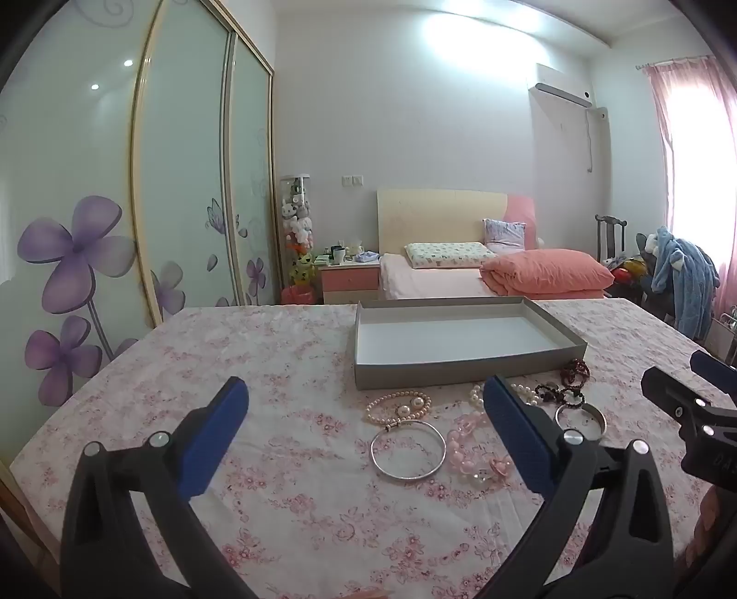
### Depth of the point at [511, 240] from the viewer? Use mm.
2240

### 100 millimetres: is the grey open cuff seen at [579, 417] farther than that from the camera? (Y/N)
Y

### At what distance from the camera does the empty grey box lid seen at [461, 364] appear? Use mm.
312

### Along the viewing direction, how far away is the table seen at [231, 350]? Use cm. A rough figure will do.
41

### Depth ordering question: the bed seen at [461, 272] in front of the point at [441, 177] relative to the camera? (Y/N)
Y

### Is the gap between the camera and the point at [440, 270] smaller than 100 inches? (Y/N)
Y

